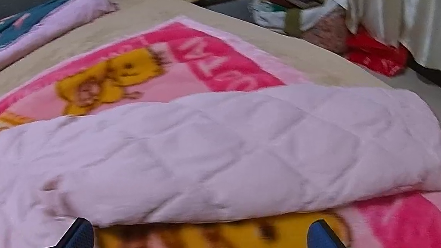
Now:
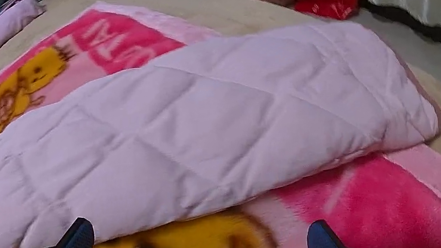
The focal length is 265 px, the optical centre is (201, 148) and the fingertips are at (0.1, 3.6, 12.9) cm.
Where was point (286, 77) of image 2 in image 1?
[368, 127]
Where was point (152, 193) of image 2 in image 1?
[285, 190]
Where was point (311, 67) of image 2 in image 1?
[385, 123]
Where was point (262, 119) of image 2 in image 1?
[354, 153]
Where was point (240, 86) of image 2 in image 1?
[338, 127]
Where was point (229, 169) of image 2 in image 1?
[333, 182]
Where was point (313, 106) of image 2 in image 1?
[386, 151]
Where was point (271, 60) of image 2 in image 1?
[358, 112]
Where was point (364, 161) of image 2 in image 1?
[408, 195]
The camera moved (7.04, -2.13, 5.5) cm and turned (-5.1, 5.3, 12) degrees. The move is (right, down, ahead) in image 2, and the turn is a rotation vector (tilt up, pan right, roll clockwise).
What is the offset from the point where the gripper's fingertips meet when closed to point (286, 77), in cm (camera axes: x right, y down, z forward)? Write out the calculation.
Same point in image 1: (368, 127)
Lens distortion: too large to triangulate
Depth ≈ 16.5 cm
Right of the camera ≈ 5.7 cm
Down from the camera ≈ -4.7 cm
Offset = (right, down, depth) - fingertips = (5.7, -4.7, 16.5) - (0.1, 3.6, 12.9) = (5.6, -8.3, 3.6) cm
Would the fingertips close on that exact spot? no
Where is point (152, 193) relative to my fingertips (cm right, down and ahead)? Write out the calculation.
Same point in image 1: (285, 190)
Lens distortion: small
Without the rotation = (285, 190) rotated by (5.1, -5.3, -12) degrees = (263, 150)
Parallax in x = 263 - 152 = 111 px
Pixels from centre = 263 - 201 = 62 px
Depth = (focal length * move right - pixels from centre * move ahead) / parallax = (265 * 7.04 - 62 * 5.5) / 111 = (1865.6 - 341) / 111 = 1524.6 / 111 = 13.7 cm
Right of the camera = (x - centre x) * depth / focal length = (152 - 201) * 13.7 / 265 = -2.5 cm
Down from the camera = (y - centre y) * depth / focal length = (193 - 148) * 13.7 / 265 = 2.3 cm
Offset = (right, down, depth) - fingertips = (-2.5, 2.3, 13.7) - (0.1, 3.6, 12.9) = (-2.6, -1.3, 0.8) cm
Would the fingertips close on that exact spot? maybe
